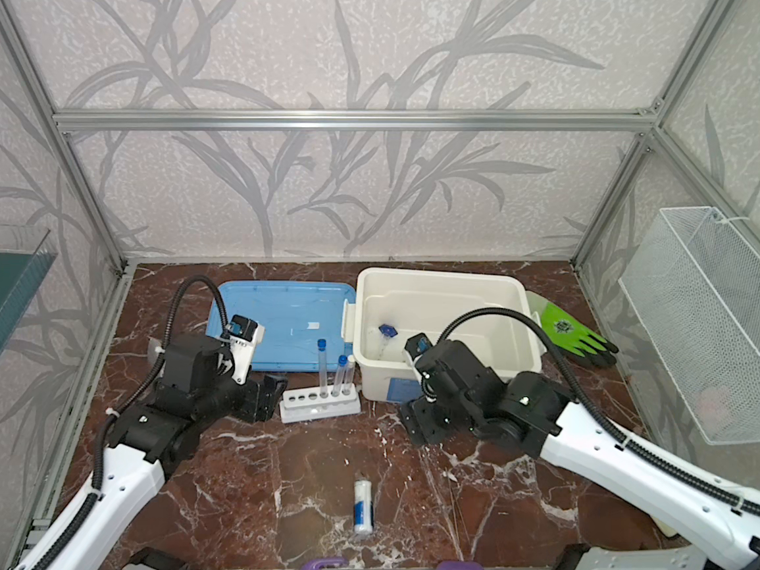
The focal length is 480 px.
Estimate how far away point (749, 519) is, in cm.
41.6
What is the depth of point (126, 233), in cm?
122.2
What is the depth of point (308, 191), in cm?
113.8
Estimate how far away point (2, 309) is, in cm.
66.4
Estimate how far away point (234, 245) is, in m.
1.262
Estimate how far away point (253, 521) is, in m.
0.844
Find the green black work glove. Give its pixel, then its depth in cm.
(561, 329), 109.4 cm
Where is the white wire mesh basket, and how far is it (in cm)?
(737, 375), 78.4 cm
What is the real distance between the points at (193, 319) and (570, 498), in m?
0.858
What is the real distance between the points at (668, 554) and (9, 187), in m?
1.127
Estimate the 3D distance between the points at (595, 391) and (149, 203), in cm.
108.2
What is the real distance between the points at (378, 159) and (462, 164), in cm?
19.0
